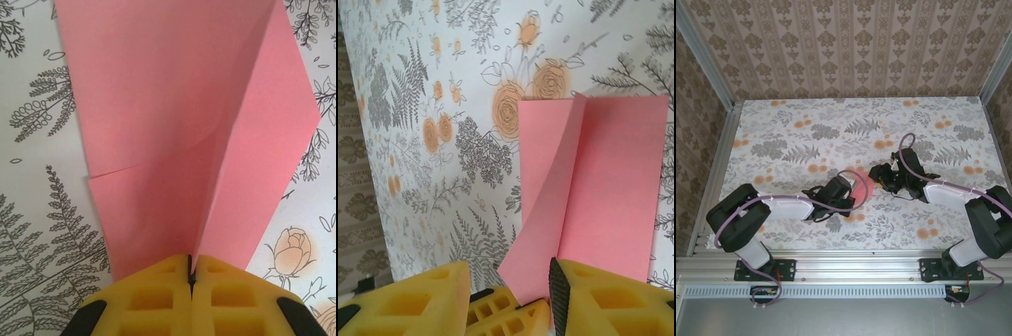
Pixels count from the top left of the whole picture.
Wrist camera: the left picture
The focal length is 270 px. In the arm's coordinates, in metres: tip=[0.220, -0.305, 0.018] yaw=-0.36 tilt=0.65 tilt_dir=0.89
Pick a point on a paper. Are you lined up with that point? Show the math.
Paper: pixel (170, 105)
Going straight down, the gripper lands at: (188, 266)
Error right in the image ~ -0.006 m
Error up in the image ~ 0.060 m
Image right, in the arm's axes = (cos(yaw), sin(yaw)) = (cos(-0.36), sin(-0.36)) = (0.936, -0.352)
Image up, in the arm's axes = (-sin(yaw), cos(yaw)) = (0.352, 0.936)
Move = error right * image right + error up * image up = -0.006 * (0.936, -0.352) + 0.060 * (0.352, 0.936) = (0.016, 0.058) m
Target = tip + move = (0.220, -0.305) + (0.016, 0.058) = (0.236, -0.247) m
Distance to move = sqrt(0.016**2 + 0.058**2) = 0.060 m
Lined up (within 0.02 m)? 0.060 >= 0.02, so no
